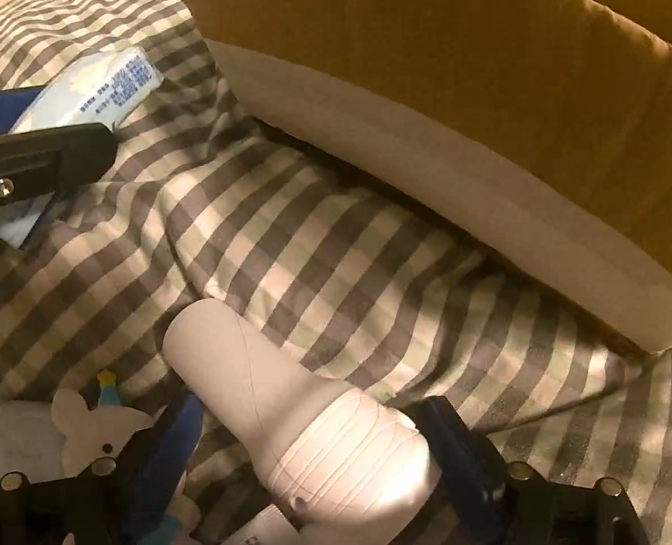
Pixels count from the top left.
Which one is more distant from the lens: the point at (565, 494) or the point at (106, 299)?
point at (106, 299)
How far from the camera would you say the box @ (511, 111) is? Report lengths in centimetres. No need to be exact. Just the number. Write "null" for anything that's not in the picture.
6
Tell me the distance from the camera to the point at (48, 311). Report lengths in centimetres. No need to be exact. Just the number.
10
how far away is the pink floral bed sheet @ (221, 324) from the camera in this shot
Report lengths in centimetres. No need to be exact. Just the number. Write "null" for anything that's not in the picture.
null
